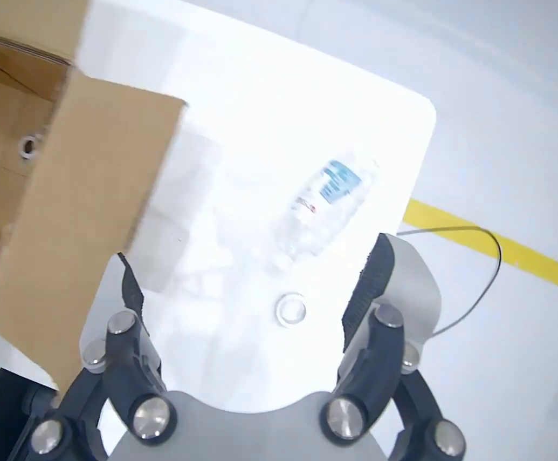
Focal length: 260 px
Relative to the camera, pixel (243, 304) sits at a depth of 14.6 inches.
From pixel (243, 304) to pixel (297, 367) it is 4.8 inches.
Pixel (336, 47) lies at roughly 37.4 inches from the camera.
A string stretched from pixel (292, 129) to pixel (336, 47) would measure 32.1 inches.
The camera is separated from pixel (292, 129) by 14.5 inches.
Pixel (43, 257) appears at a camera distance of 7.2 inches.
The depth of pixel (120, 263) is 4.1 inches.
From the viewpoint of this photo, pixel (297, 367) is 15.1 inches away.
